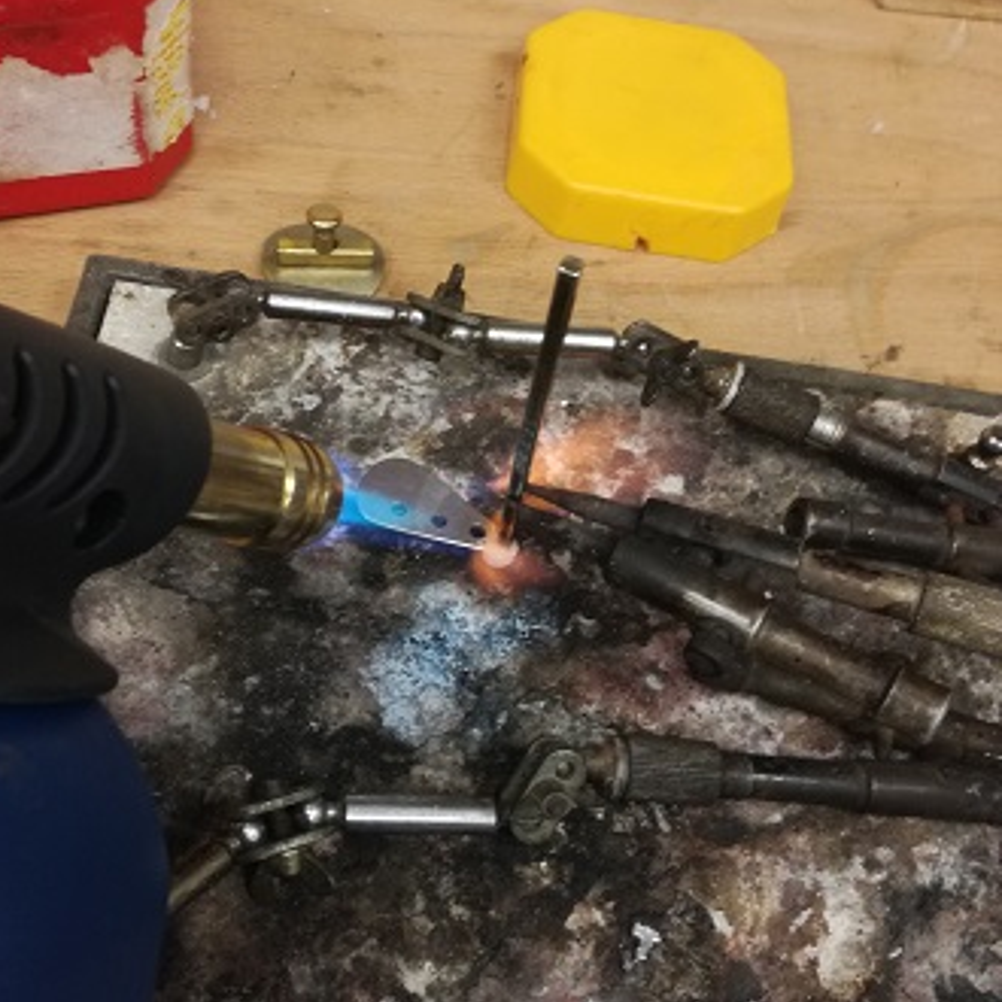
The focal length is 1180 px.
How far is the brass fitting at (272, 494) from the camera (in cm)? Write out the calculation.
Edges: (207, 470), (340, 507)
Actual size parallel to the image plane: about 2.6 cm
Size in pixels = sqrt((340 - 207)^2 + (507 - 470)^2) = 138 px
Distance from the camera = focal length * actual size / size in pixels = 1180 * 2.6 / 138 = 22.2 cm
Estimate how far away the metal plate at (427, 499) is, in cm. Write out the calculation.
Edges: (350, 483), (487, 532)
Actual size parallel to the image plane: about 3.3 cm
Size in pixels = sqrt((487 - 350)^2 + (532 - 483)^2) = 145 px
Distance from the camera = focal length * actual size / size in pixels = 1180 * 3.3 / 145 = 26.9 cm
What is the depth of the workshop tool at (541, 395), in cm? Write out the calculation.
Edges: (572, 256), (506, 541)
Actual size parallel to the image plane: about 5.7 cm
Size in pixels = sqrt((572 - 506)^2 + (541 - 256)^2) = 293 px
Distance from the camera = focal length * actual size / size in pixels = 1180 * 5.7 / 293 = 23.0 cm
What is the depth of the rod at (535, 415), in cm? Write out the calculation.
Edges: (573, 257), (506, 540)
Actual size parallel to the image plane: about 5.7 cm
Size in pixels = sqrt((573 - 506)^2 + (540 - 257)^2) = 291 px
Distance from the camera = focal length * actual size / size in pixels = 1180 * 5.7 / 291 = 23.1 cm
